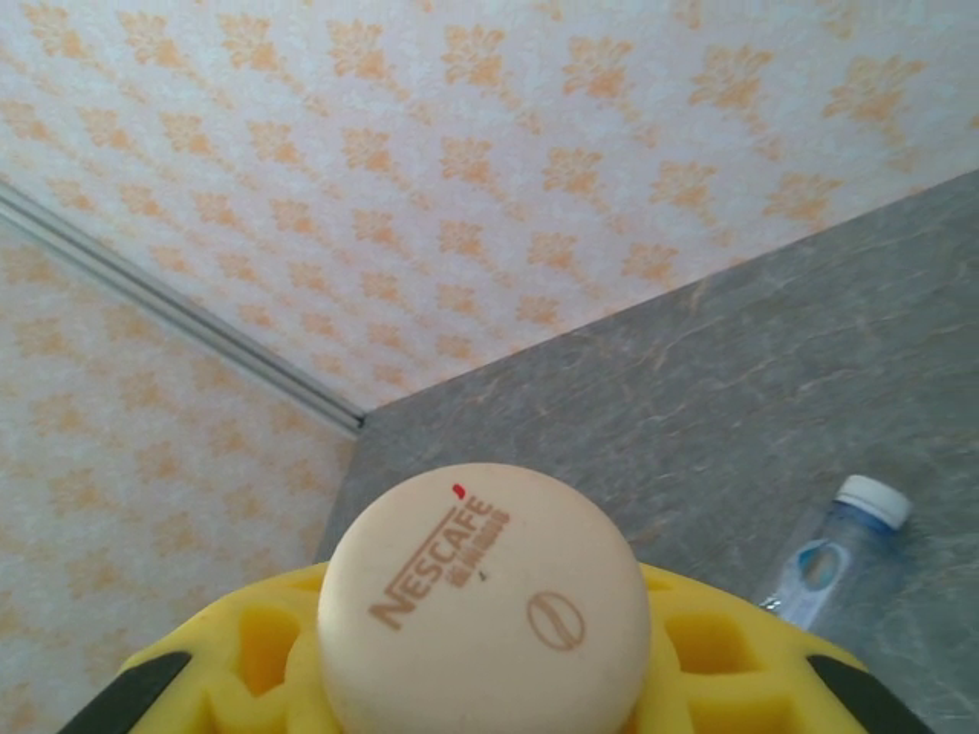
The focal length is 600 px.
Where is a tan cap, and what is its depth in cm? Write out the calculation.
Pixel: (484, 603)
Endpoints: (320, 598), (647, 598)
Span in the image = 647 − 320 = 327 px
Actual span ≈ 3.5 cm
Depth = focal length × actual span / span in the image = 600 × 3.5 / 327 = 6.4 cm
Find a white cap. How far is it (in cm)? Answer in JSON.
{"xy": [865, 493], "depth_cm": 32.0}
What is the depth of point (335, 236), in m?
0.649
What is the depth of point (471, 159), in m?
0.530
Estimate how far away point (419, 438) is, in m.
0.770
